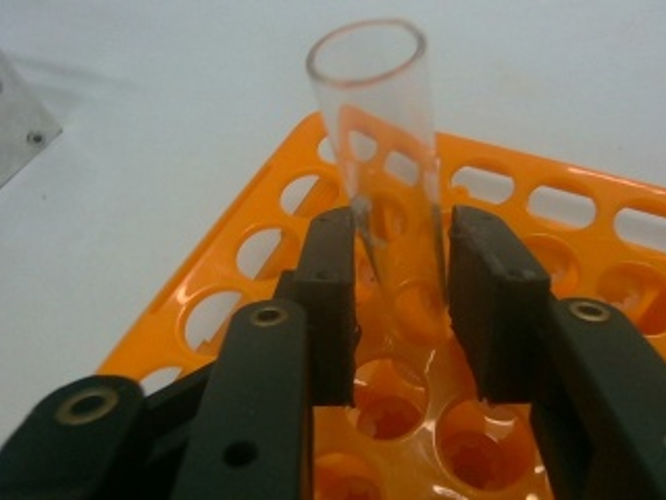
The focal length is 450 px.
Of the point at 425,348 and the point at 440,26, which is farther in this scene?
the point at 440,26

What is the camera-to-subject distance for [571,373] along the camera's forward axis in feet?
0.20

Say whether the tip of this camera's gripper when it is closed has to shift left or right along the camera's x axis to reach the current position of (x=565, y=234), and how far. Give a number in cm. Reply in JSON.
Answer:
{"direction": "right", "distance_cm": 4.2}

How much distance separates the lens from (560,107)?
0.685 ft

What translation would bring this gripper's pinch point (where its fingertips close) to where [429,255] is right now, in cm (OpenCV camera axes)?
(0.0, -0.5, -2.7)

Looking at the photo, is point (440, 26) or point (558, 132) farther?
point (440, 26)

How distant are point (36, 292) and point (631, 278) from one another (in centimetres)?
21.1

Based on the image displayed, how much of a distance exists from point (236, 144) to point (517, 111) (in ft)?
0.45

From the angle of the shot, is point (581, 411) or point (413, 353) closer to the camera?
point (581, 411)

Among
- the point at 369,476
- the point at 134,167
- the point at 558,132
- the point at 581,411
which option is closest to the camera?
the point at 581,411

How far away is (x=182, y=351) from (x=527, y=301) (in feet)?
0.26

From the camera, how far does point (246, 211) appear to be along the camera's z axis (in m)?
0.13

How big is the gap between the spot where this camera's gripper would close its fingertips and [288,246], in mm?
33

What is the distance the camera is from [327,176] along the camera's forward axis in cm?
13.8

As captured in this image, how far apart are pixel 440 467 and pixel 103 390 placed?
0.202 ft

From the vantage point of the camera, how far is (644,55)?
0.727 ft

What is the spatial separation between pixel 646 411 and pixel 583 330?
0.053ft

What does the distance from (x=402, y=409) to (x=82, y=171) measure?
0.20m

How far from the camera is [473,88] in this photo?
0.23m

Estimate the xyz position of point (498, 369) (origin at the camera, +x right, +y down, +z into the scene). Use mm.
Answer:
(28, 20, 75)

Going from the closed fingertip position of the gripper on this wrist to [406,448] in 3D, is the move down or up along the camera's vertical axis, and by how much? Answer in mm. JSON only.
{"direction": "down", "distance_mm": 33}

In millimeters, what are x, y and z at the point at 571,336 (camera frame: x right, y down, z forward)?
(34, 12, 62)

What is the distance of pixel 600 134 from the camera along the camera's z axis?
19.5cm

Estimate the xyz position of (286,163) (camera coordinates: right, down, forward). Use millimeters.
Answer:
(-14, -27, 143)

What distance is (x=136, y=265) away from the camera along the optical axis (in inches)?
7.56

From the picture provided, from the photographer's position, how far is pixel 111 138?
0.24m

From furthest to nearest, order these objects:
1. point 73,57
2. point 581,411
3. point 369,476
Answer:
1. point 73,57
2. point 369,476
3. point 581,411
